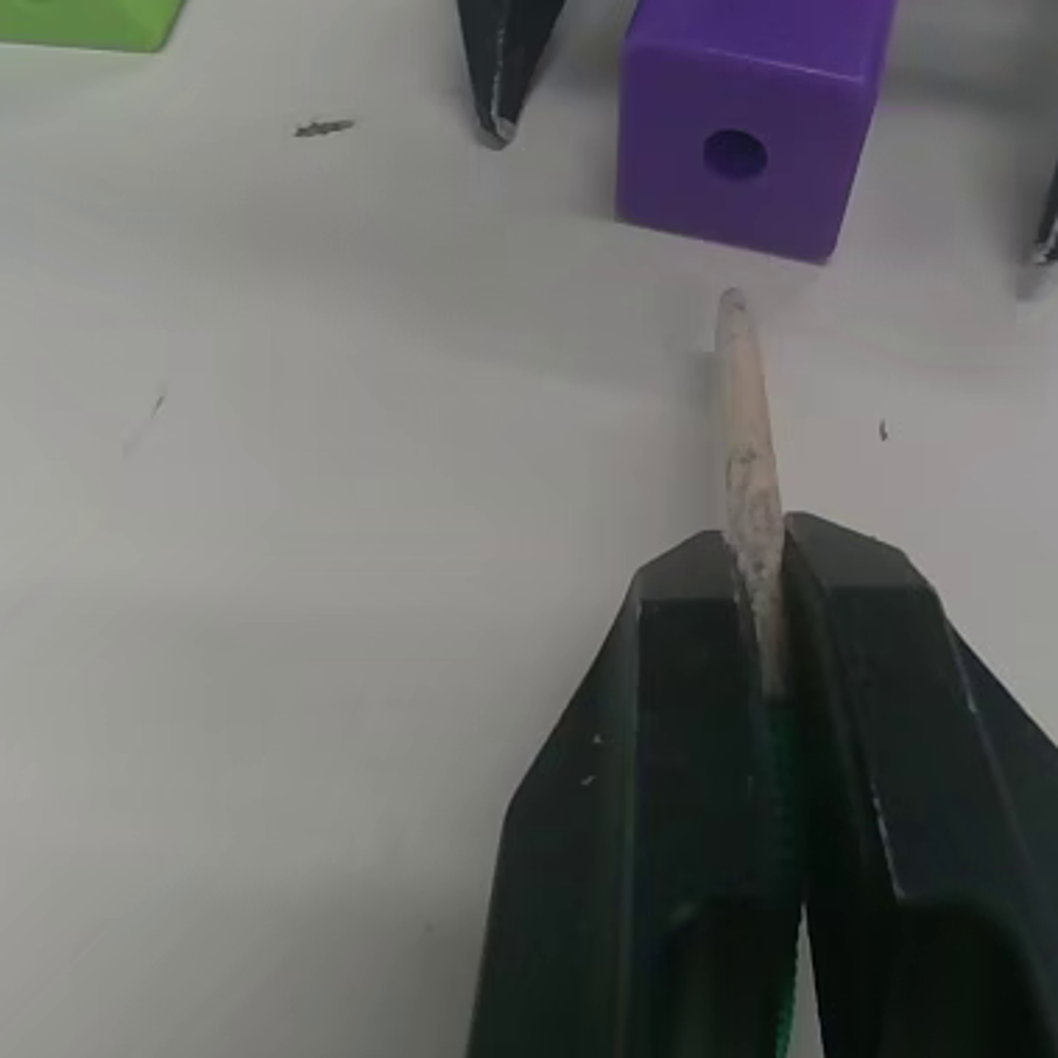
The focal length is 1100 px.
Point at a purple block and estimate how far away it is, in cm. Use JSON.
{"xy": [763, 65], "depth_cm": 11.3}
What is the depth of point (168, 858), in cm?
9.3
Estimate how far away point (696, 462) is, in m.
0.115
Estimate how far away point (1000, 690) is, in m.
0.072
